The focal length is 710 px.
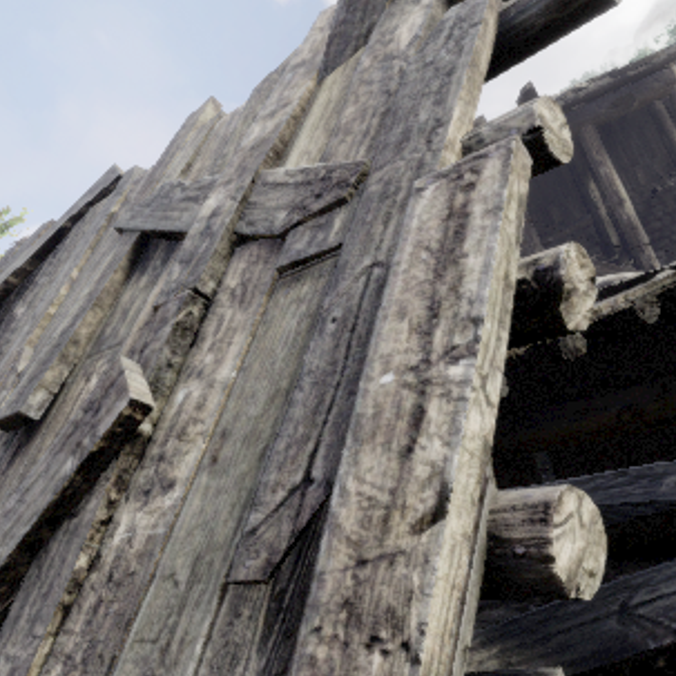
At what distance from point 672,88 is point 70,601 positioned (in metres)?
17.6

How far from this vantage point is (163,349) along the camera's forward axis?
2935 mm

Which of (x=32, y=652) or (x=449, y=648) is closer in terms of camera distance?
(x=449, y=648)

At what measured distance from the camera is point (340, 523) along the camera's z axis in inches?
65.2

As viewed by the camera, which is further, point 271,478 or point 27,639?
point 27,639

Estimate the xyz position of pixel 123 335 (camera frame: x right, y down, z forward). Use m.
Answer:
(-1.07, 0.00, 3.75)

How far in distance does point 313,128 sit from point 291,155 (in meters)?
0.17

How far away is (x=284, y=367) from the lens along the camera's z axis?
2425 mm

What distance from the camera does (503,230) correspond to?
1.85 m

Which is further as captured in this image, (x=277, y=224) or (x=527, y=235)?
(x=527, y=235)

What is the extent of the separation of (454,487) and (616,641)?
20.9 inches

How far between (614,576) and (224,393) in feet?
4.72

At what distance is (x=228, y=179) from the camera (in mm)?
3720

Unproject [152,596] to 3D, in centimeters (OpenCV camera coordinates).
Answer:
(-55, 78, 215)

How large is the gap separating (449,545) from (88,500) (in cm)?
171

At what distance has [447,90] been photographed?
2.74 m

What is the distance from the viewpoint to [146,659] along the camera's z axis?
198 cm

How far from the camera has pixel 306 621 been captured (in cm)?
156

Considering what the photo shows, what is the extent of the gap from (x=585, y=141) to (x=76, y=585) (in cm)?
1653

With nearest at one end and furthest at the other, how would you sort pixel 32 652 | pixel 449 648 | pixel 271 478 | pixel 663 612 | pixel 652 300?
pixel 449 648 → pixel 663 612 → pixel 271 478 → pixel 32 652 → pixel 652 300

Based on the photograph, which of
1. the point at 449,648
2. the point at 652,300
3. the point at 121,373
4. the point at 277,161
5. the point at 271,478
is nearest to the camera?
the point at 449,648

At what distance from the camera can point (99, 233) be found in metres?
5.38

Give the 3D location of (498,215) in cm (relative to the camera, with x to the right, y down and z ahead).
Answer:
(43, -32, 187)
